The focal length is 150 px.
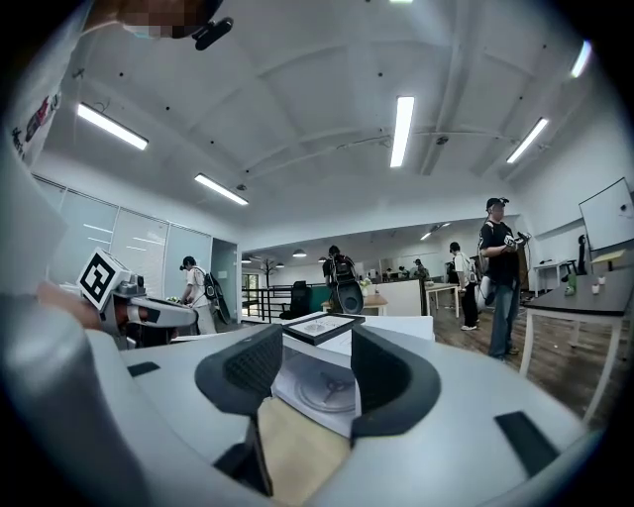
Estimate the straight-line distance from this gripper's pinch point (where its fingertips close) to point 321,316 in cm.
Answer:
42.5

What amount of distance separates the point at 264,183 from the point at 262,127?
1.710m

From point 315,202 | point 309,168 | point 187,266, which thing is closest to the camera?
point 187,266

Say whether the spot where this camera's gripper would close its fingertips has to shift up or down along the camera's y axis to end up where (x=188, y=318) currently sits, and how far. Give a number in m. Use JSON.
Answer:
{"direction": "down", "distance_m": 0.041}

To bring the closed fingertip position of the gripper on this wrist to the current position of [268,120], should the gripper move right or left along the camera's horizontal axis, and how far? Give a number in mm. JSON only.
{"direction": "left", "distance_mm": 793}

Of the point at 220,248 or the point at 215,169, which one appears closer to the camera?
the point at 215,169

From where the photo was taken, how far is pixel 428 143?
214.8 centimetres

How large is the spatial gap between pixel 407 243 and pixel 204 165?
630.0 centimetres

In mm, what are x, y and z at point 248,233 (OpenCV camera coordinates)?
(-2105, -597, 4377)

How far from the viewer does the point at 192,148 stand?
209.4cm

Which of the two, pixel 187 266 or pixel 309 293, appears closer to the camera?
pixel 187 266

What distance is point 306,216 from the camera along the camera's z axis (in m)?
3.862

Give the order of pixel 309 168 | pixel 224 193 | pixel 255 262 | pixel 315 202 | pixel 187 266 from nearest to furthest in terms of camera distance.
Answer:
pixel 187 266 < pixel 224 193 < pixel 309 168 < pixel 315 202 < pixel 255 262

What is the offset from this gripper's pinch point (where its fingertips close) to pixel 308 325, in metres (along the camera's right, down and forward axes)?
(-0.014, 0.152, 0.288)

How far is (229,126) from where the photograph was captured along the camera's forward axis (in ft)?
6.302

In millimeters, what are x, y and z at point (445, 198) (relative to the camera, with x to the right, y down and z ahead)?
(3063, -1281, 2782)

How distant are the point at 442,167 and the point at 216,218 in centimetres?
603.3

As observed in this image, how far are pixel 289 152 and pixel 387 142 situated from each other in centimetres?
198.6

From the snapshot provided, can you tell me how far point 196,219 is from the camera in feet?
10.161

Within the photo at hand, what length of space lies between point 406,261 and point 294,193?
13.952 ft

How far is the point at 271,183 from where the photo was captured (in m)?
3.748

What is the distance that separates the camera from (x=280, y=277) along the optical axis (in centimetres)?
581.4

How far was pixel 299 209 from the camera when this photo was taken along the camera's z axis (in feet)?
12.982

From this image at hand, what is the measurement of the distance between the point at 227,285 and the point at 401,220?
4838mm

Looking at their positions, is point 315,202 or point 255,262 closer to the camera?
point 315,202

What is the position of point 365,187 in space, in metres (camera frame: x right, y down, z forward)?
(1.220, -1.619, 3.461)

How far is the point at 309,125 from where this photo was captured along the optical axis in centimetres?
216.8
